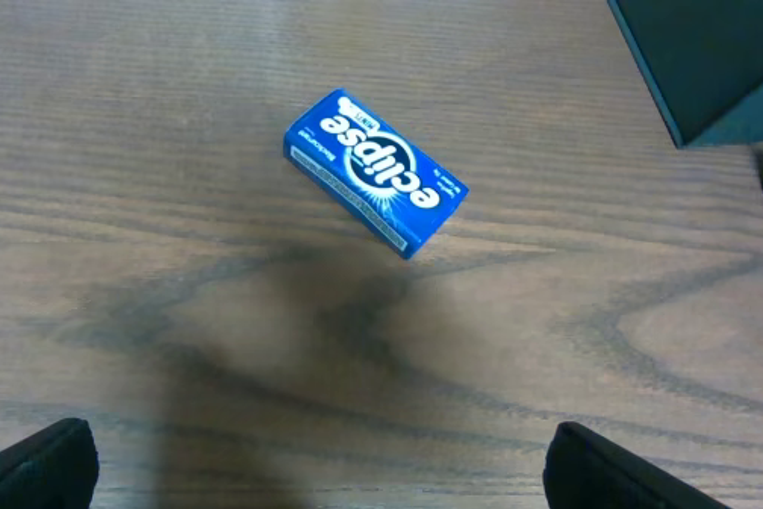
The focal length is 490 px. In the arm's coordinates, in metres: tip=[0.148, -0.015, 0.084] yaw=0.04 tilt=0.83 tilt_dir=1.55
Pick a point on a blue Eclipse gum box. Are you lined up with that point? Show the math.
Blue Eclipse gum box: at (377, 170)
Where the gripper would land if it went straight down: (295, 457)
Gap right in the image ≈ 0.032 m
Gap up in the image ≈ 0.114 m
Image right, in the arm's axes = (cos(yaw), sin(yaw)) = (cos(0.04), sin(0.04)) = (0.999, 0.040)
Image up, in the arm's axes = (-sin(yaw), cos(yaw)) = (-0.040, 0.999)
Move = gap right × image right + gap up × image up = 0.032 × (0.999, 0.040) + 0.114 × (-0.040, 0.999) = (0.027, 0.115) m
New position = tip + move = (0.148, -0.015) + (0.027, 0.115) = (0.175, 0.100) m
Distance to move = √(0.027² + 0.115²) = 0.118 m
Lined up (within 0.02 m)? 0.118 ≥ 0.02, so no
